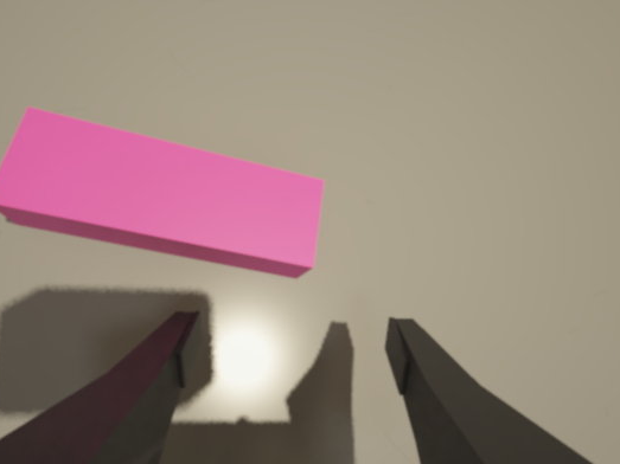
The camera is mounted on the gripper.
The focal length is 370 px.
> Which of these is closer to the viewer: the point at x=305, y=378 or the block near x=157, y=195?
the block near x=157, y=195
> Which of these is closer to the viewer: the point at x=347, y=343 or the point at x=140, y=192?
the point at x=140, y=192
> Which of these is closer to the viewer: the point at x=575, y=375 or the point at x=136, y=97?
the point at x=136, y=97
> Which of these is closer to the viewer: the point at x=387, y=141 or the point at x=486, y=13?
the point at x=387, y=141
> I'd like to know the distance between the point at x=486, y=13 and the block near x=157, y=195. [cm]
25.4 centimetres
